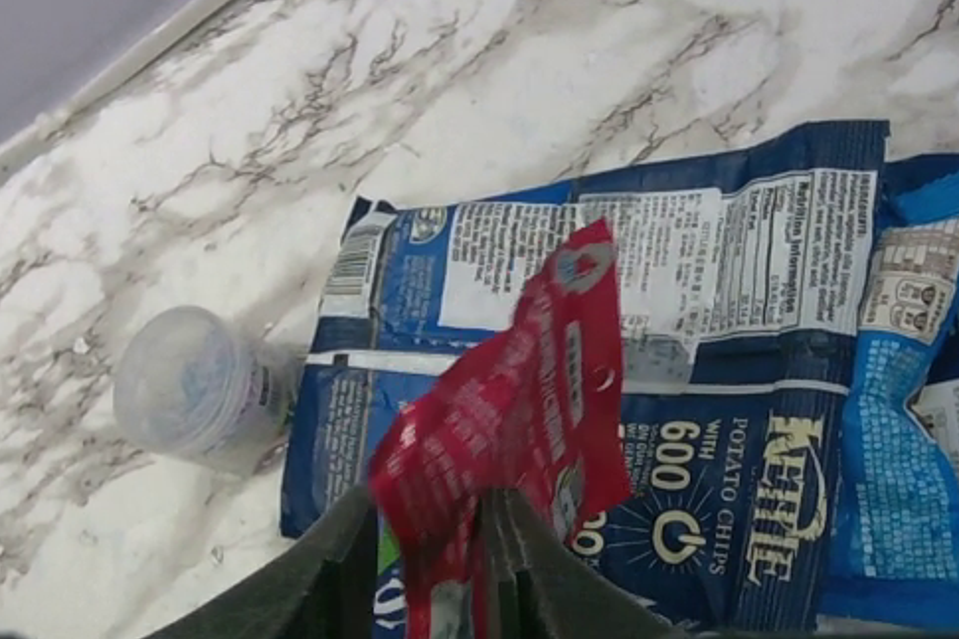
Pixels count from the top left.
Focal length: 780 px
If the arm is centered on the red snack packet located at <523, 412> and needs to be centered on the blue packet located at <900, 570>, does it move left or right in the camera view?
Right.
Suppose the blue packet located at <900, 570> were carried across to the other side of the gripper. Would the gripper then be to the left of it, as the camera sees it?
No.
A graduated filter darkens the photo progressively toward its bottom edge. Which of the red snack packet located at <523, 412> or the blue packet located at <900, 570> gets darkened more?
The blue packet.
